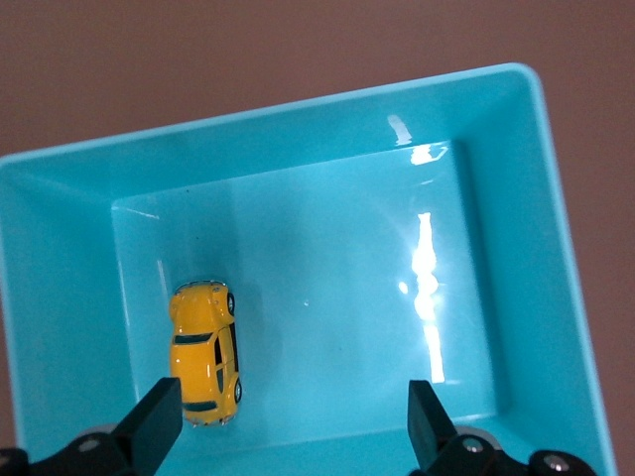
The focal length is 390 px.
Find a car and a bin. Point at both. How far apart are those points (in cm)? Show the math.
Car: at (205, 352), depth ≈ 27.5 cm
Bin: at (556, 239), depth ≈ 21.5 cm
Difference in the image plane ≈ 22.9 cm
Depth difference = 27.5 - 21.5 = 6.0 cm
Straight-line distance = sqrt(difference in the image plane^2 + depth difference^2) = sqrt(22.9^2 + 6.0^2) = 23.7 cm
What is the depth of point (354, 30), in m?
0.314
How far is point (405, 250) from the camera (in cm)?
30.5
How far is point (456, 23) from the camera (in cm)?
30.9
